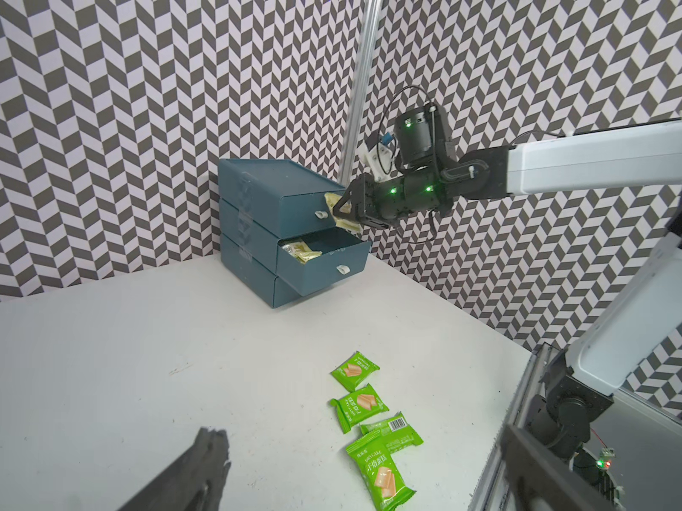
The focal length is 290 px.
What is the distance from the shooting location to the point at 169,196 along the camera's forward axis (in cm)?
61.0

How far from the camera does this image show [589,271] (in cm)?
61.0

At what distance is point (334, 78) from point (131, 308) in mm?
717

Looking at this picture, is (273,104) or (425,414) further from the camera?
(273,104)

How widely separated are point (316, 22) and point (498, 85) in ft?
1.460

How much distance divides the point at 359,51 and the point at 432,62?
0.217 metres

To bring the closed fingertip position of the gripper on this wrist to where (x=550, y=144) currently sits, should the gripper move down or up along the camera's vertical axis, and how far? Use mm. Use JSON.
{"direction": "up", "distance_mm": 172}

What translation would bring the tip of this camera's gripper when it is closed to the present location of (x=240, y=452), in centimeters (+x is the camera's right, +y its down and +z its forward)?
(-13.0, 17.8, 25.9)

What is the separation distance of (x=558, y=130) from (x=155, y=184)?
32.52 inches

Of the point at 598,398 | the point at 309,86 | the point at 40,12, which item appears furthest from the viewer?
the point at 309,86

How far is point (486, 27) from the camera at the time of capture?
0.656 m

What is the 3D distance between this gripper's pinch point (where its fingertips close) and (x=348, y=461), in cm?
34.2

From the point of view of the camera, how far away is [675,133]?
26.9 cm

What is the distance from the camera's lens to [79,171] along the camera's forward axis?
0.493 metres

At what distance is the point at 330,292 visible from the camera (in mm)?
682

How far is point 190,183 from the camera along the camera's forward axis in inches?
24.93

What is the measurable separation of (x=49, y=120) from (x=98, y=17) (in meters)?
0.157

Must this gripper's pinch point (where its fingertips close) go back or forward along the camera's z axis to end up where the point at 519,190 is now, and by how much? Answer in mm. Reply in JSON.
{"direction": "forward", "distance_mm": 251}

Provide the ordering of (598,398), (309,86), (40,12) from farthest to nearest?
(309,86)
(40,12)
(598,398)

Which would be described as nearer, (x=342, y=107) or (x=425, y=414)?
(x=425, y=414)

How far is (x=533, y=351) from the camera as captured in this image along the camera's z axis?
0.658 meters

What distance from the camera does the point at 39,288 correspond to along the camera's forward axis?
20.05 inches

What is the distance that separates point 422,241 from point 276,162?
461 mm

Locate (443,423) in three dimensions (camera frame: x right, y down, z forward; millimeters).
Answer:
(164, 253, 443)

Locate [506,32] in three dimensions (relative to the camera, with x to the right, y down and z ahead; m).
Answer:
(0.354, -0.447, 0.634)

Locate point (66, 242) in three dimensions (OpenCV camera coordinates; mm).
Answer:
(-477, -20, 514)

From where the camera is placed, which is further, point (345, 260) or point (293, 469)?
point (345, 260)
